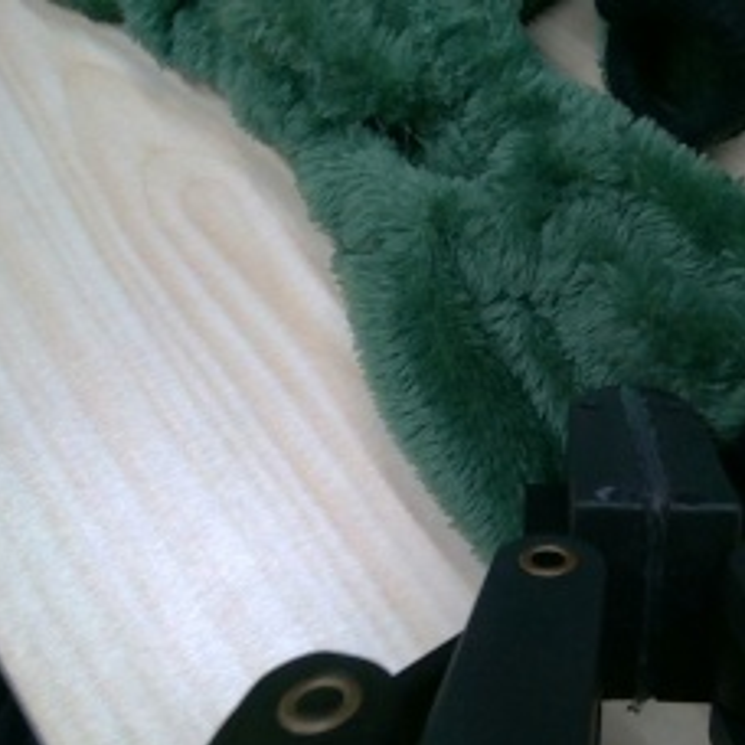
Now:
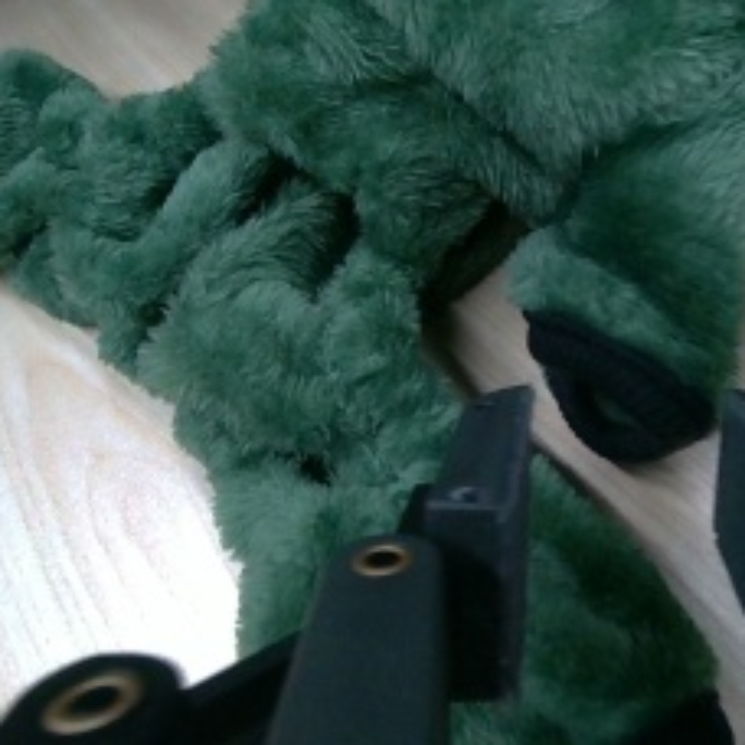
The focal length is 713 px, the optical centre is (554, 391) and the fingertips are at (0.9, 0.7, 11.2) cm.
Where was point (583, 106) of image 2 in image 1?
out of view
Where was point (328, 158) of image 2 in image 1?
out of view
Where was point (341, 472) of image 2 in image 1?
[430, 150]
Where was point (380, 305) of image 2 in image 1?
out of view
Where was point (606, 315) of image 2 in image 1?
out of view
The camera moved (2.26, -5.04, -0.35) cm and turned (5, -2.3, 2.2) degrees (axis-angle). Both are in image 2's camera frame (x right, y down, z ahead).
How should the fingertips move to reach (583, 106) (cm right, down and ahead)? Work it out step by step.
Match in image 1: out of view, so can't triangulate
Estimated depth: about 11.9 cm
Right of the camera = (x - centre x) * depth / focal length = (583 - 554) * 11.9 / 713 = 0.5 cm
Down from the camera = (y - centre y) * depth / focal length = (106 - 391) * 11.9 / 713 = -4.8 cm
From the fingertips = (right, down, depth) - fingertips = (0.5, -4.8, 11.9) - (0.9, 0.7, 11.2) = (-0.4, -5.5, 0.7) cm
Between the fingers? no
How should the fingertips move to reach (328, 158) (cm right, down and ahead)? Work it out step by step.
Match in image 1: out of view, so can't triangulate
Estimated depth: about 14.1 cm
Right of the camera = (x - centre x) * depth / focal length = (328 - 554) * 14.1 / 713 = -4.5 cm
Down from the camera = (y - centre y) * depth / focal length = (158 - 391) * 14.1 / 713 = -4.6 cm
From the fingertips = (right, down, depth) - fingertips = (-4.5, -4.6, 14.1) - (0.9, 0.7, 11.2) = (-5.4, -5.3, 2.9) cm
Between the fingers? no
